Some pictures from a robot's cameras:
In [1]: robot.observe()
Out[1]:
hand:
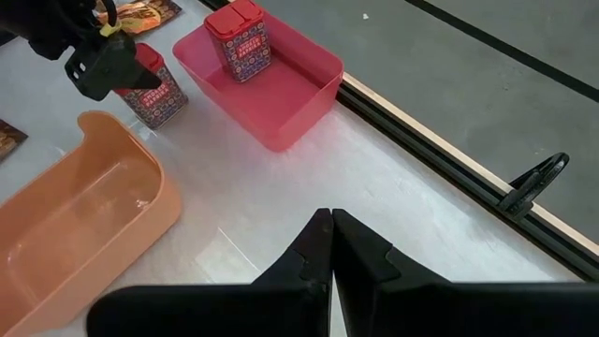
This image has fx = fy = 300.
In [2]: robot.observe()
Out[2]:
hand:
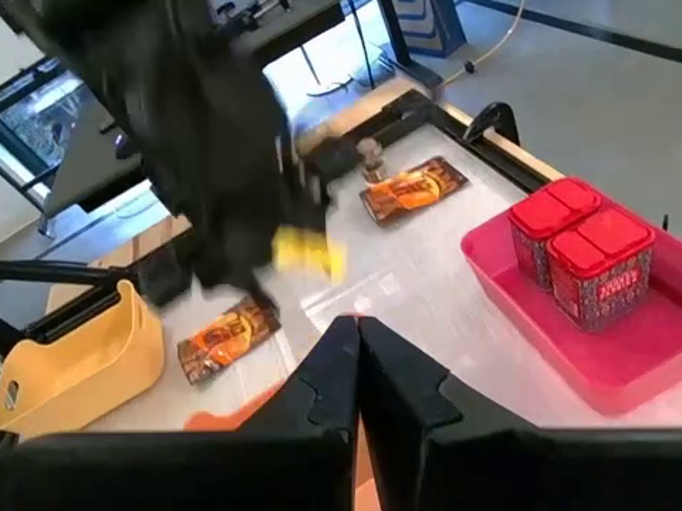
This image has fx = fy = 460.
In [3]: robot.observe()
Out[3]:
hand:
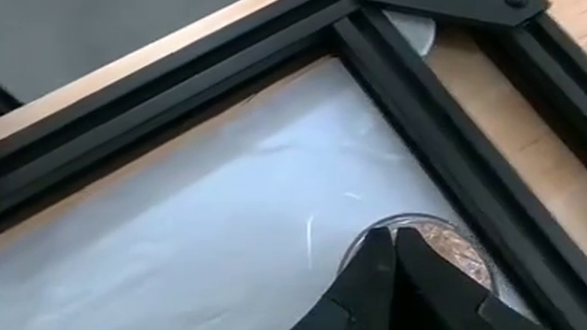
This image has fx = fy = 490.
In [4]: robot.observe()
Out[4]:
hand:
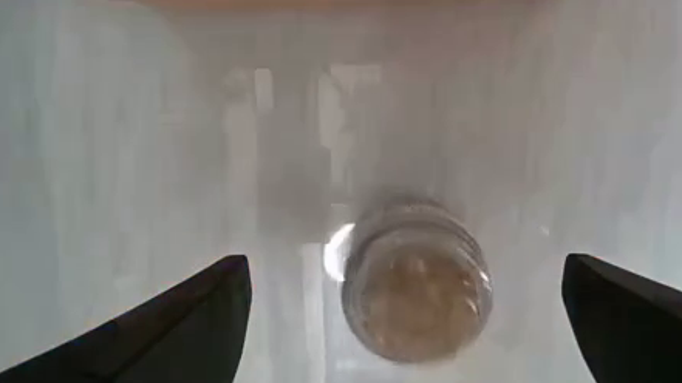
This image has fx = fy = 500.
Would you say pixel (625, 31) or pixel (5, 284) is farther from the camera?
pixel (5, 284)

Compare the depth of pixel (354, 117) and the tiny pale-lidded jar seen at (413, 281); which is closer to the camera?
the tiny pale-lidded jar seen at (413, 281)

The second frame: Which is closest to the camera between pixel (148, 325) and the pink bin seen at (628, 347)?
the pink bin seen at (628, 347)

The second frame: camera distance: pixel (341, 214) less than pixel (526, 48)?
yes

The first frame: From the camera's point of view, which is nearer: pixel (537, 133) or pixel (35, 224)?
pixel (35, 224)

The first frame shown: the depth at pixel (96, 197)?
36.2 cm

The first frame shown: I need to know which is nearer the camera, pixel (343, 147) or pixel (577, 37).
pixel (343, 147)

